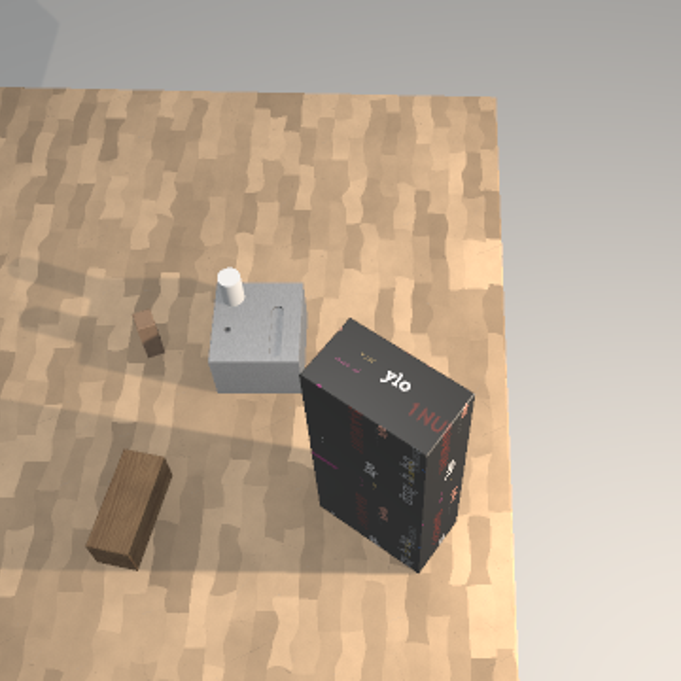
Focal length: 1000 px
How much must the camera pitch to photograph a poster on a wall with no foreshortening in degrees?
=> 58
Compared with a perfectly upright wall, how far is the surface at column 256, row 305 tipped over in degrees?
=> 90
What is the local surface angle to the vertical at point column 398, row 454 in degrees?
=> 0
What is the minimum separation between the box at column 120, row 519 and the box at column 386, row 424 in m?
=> 0.143
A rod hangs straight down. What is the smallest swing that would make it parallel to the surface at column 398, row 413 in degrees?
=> 90
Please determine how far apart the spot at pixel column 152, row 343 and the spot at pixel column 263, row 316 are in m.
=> 0.120
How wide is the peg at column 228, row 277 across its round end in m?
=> 0.022
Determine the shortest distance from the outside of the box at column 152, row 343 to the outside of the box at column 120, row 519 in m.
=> 0.119
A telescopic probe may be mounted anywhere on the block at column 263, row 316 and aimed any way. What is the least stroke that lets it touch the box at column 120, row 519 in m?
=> 0.094
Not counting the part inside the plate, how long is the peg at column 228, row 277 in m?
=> 0.033
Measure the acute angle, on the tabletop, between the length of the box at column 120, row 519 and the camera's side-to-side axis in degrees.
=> 76
